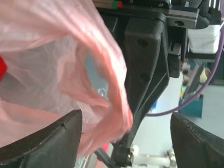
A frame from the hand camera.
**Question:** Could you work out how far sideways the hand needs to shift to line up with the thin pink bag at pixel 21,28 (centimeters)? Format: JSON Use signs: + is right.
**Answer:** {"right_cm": -5.6}

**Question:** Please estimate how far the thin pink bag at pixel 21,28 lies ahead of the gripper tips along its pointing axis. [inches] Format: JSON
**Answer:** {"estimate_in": 0.7}

